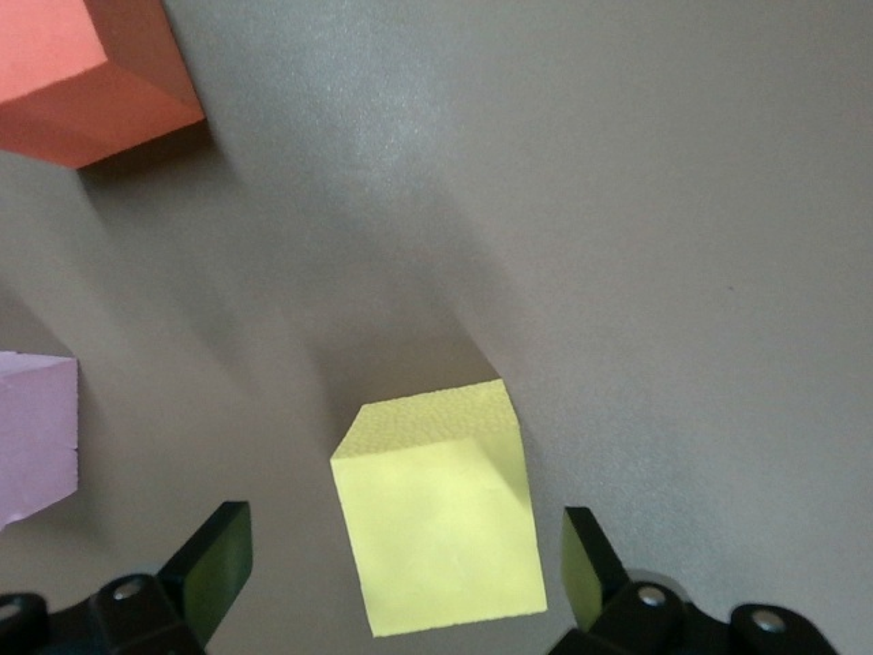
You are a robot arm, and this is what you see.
[request] What's the sideways direction that gets the gripper in line with the pink block at 37,382?
[a] right
[b] left
[reply] [b]
[request] Given a maximum fingertip travel of 1.6 inches, is the yellow block at 428,464 within reach of the gripper?
[a] Yes
[b] No
[reply] [a]
[request] Does moving the gripper forward 4 inches result in the fingertips passing the pink block at 37,382?
[a] Yes
[b] No
[reply] [a]
[request] In which vertical direction, as seen in the image, should the gripper move to get closer to the pink block at 37,382?
[a] down
[b] up
[reply] [b]
